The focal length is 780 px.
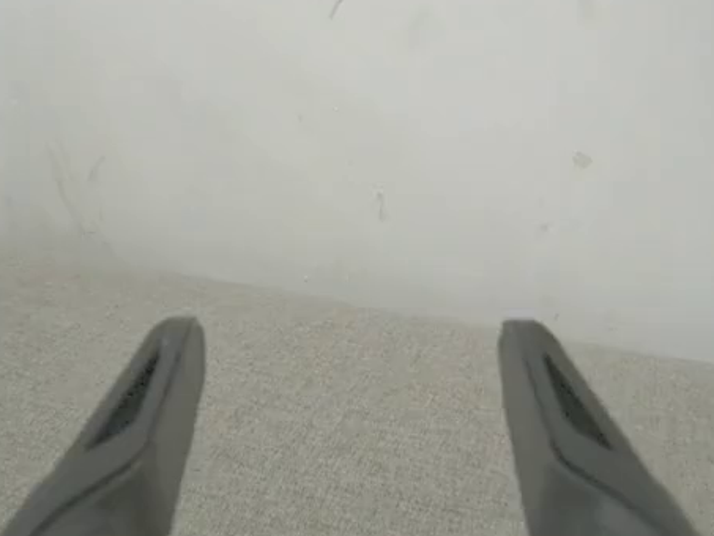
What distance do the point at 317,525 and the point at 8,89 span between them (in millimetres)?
470

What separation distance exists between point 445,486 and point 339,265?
0.978ft

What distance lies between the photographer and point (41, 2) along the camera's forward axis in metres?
0.53

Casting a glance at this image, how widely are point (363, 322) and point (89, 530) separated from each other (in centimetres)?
30.8

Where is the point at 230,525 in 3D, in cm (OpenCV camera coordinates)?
(-4.0, 8.1, 24.5)

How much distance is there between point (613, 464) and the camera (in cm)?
8.1

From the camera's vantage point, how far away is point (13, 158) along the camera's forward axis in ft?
2.01

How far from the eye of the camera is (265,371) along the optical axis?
0.33 m

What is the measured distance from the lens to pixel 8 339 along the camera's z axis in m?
0.35

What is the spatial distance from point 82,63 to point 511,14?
30.4 cm

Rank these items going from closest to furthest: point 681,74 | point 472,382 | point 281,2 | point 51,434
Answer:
point 51,434 < point 472,382 < point 681,74 < point 281,2

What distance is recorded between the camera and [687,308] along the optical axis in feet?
1.55

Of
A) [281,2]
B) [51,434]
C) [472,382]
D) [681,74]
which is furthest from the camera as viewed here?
[281,2]

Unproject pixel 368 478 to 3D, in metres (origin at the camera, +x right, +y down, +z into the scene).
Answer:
(0.003, 0.071, 0.266)

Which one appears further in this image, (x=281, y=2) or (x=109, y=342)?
(x=281, y=2)

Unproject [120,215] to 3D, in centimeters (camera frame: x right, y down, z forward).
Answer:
(-18.4, -4.1, 60.1)

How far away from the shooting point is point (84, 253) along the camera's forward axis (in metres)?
0.63

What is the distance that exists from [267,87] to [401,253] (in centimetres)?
14.1

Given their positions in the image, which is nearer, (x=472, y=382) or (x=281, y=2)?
(x=472, y=382)

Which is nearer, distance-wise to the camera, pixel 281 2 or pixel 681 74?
pixel 681 74

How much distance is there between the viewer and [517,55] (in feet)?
1.43

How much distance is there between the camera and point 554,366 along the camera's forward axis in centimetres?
9.6

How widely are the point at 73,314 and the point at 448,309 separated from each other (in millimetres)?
256
